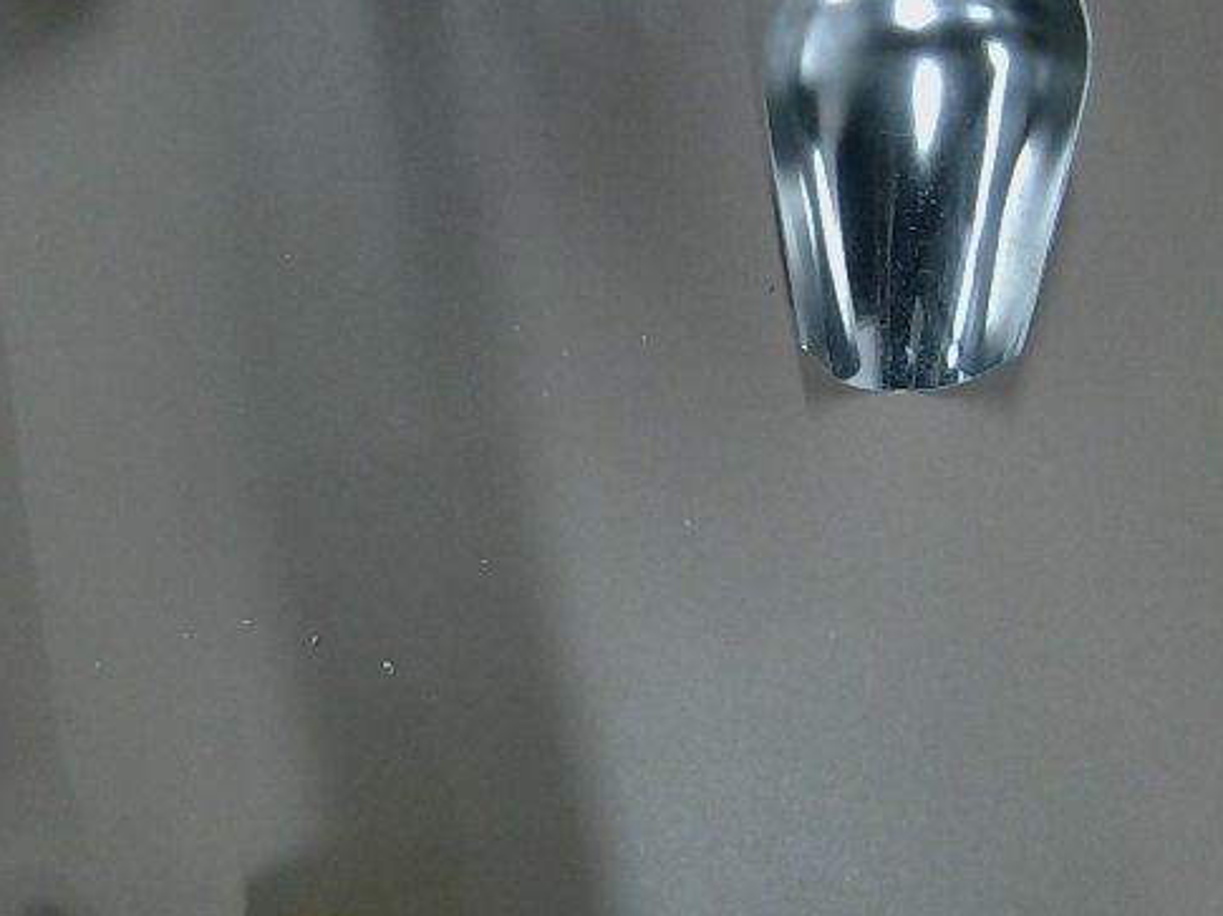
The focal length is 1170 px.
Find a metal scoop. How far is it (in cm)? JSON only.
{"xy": [929, 34], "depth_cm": 35.0}
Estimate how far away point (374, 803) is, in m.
0.398
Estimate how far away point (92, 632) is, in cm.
40.2
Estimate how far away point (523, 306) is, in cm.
39.1
